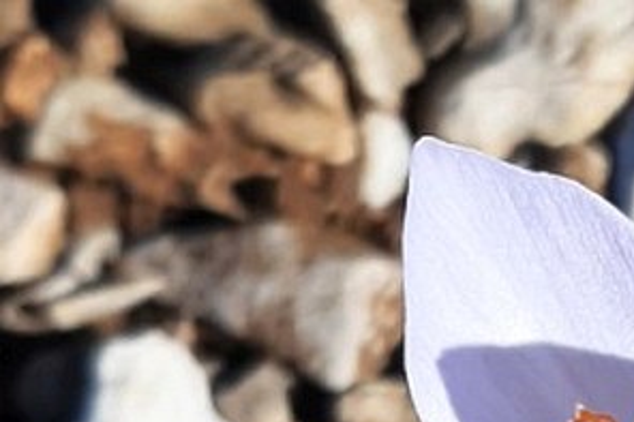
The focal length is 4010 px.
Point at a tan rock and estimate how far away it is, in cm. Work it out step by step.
Location: (285, 294)
Opposite edges: (133, 249), (401, 330)
Span in the image = √((401 - 133)² + (330 - 249)²) = 280 px
True span ≈ 2.0 cm
Distance from the camera = focal length · true span / span in the image = 4010 · 2.0 / 280 = 28.6 cm
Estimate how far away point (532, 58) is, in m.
0.296
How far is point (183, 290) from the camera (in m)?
0.293
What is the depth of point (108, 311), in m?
0.293
